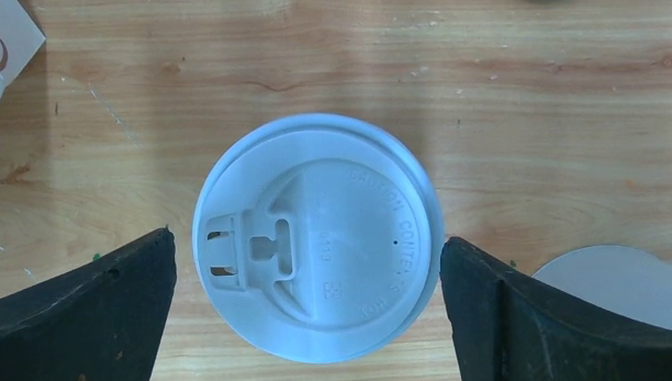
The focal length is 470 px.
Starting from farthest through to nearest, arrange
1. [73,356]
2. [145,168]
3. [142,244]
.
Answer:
[145,168] > [142,244] > [73,356]

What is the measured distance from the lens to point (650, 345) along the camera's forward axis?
5.8 centimetres

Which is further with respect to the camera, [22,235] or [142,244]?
[22,235]

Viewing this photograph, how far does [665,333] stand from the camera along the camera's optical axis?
2.84 inches

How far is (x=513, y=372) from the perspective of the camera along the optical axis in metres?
0.091

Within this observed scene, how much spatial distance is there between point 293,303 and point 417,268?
0.143 feet

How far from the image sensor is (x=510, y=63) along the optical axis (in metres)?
0.248

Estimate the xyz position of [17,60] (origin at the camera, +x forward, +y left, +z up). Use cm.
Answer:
(23.0, 16.0, 6.5)

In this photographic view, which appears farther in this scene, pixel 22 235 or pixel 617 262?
pixel 22 235

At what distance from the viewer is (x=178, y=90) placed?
25.8cm

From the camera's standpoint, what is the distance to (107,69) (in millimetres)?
259

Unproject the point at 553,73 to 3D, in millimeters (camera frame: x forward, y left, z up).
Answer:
(247, -114, 62)

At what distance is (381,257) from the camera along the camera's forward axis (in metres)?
0.158

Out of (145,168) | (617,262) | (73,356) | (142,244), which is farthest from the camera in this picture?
(145,168)

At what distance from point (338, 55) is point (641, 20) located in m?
0.157

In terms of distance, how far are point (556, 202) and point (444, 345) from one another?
9.9 centimetres

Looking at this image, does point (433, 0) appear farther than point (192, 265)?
No

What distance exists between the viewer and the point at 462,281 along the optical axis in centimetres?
12.3

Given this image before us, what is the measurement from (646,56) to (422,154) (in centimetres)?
12.5

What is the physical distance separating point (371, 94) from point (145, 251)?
16.2 centimetres

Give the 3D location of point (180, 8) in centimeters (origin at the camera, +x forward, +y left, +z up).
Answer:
(25.4, 8.5, 10.0)

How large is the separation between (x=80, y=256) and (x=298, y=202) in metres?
0.179

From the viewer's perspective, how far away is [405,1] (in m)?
0.248
